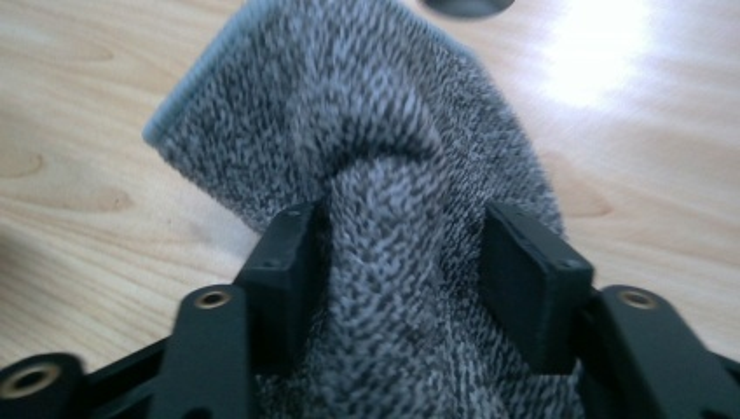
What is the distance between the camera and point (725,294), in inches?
4.4 in.
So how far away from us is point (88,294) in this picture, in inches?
5.2 in.
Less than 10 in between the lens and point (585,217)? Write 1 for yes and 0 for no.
1
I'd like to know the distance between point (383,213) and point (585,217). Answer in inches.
3.7 in.
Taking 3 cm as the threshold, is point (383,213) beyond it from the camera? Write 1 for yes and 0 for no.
1
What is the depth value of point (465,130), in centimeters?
9.8 cm.
